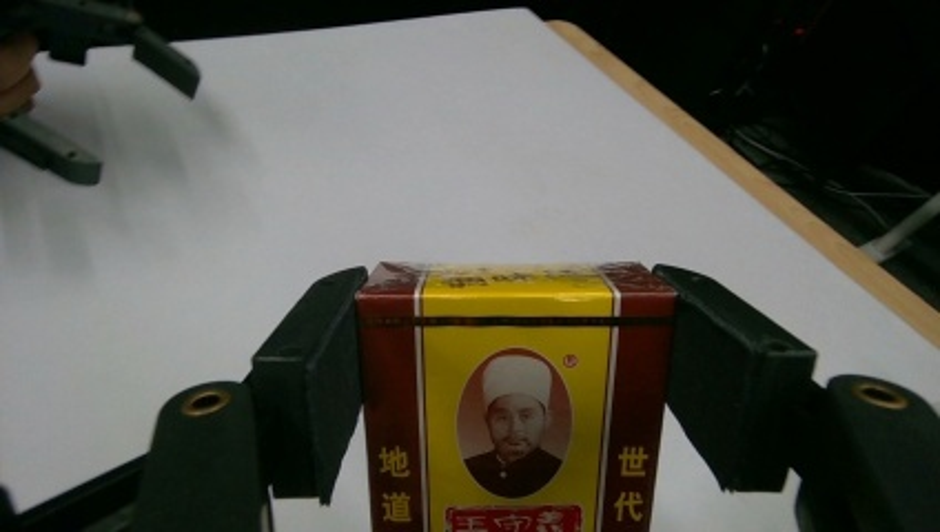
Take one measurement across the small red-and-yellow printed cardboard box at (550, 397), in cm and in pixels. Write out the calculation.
Physical size ≈ 5.3 cm
Endpoints: (364, 397), (663, 397)
Size in pixels = 663 − 364 = 299 px
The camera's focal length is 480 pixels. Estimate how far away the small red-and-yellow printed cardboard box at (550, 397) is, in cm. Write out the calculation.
Depth = focal length × physical size / size in pixels = 480 × 5.3 / 299 = 8.5 cm
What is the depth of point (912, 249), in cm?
153.2
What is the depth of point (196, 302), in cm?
26.1
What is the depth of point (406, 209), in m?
0.329
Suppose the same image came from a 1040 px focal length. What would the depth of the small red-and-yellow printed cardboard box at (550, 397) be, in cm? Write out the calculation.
Depth = focal length × physical size / size in pixels = 1040 × 5.3 / 299 = 18.4 cm
